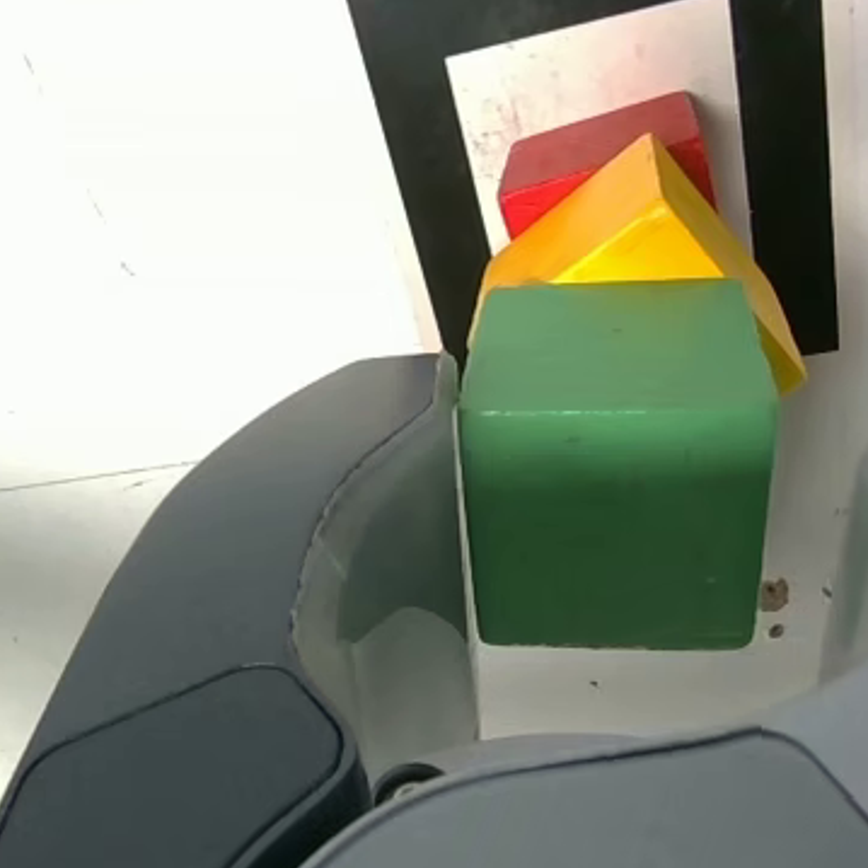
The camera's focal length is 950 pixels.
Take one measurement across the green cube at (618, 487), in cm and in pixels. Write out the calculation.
Physical size ≈ 5.3 cm
Opposite edges: (618, 284), (618, 646)
Apparent size = 646 - 284 = 362 px
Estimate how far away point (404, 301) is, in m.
0.24
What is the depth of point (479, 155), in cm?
22.0
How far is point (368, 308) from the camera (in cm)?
24.5
